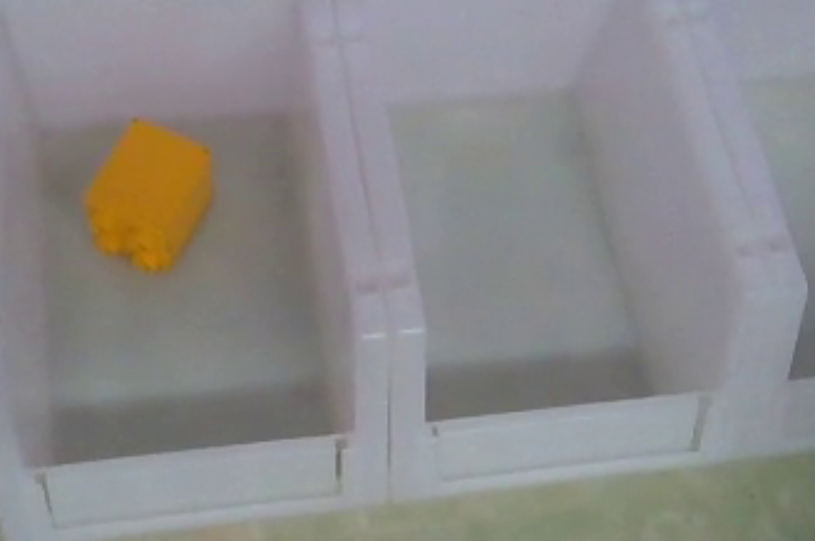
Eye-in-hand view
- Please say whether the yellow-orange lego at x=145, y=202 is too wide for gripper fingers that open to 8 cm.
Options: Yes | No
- No
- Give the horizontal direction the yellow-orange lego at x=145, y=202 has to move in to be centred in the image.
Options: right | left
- right
